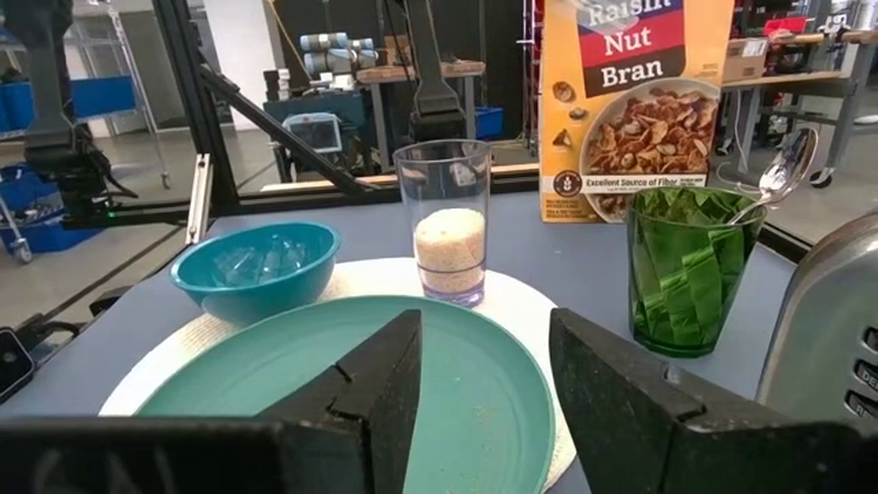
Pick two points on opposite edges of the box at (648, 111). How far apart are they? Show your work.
Real span ≈ 20.2 cm
Opposite edges: (541, 111), (716, 111)
Apparent span = 716 − 541 = 175 px
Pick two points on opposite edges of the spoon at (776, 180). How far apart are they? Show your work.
Real span ≈ 2.3 cm
Opposite edges: (764, 171), (792, 191)
Apparent span = √((792 − 764)² + (191 − 171)²) = 34 px
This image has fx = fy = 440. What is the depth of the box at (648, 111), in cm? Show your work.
Distance = focal length × real span ÷ apparent span = 440 × 20.2 ÷ 175 = 50.8 cm
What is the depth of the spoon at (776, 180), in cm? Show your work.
Distance = focal length × real span ÷ apparent span = 440 × 2.3 ÷ 34 = 29.8 cm
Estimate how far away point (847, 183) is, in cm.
292.0
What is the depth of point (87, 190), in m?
0.711
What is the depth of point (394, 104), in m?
2.690
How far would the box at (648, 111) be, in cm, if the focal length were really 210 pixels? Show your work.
Distance = focal length × real span ÷ apparent span = 210 × 20.2 ÷ 175 = 24.2 cm
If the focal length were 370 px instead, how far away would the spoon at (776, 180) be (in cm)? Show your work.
Distance = focal length × real span ÷ apparent span = 370 × 2.3 ÷ 34 = 25.0 cm
